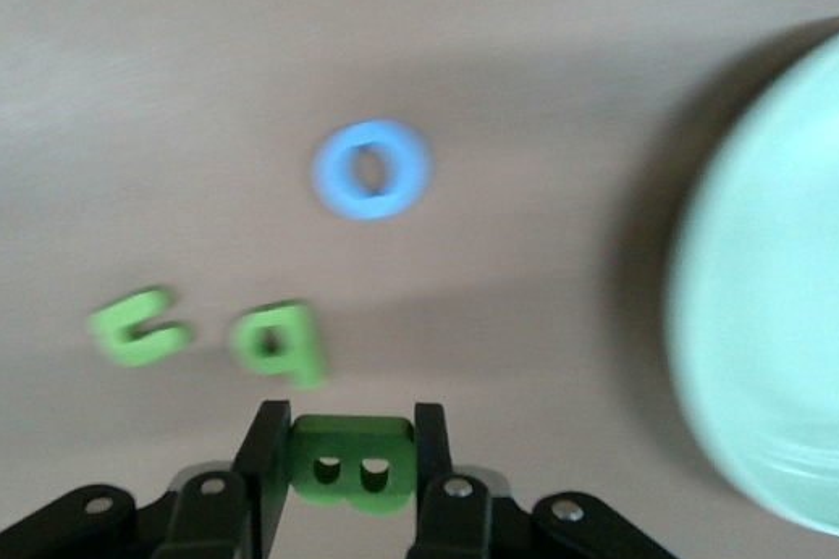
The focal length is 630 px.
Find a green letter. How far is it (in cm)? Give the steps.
Location: (348, 464)
Opposite edges: (352, 416), (352, 506)
Span in pixels = 506 - 416 = 90 px
Physical span ≈ 2.1 cm
Distance from the camera = focal length · physical span / span in pixels = 630 · 2.1 / 90 = 14.7 cm
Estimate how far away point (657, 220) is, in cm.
23.0
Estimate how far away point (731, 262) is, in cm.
22.5
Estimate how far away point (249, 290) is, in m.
0.222
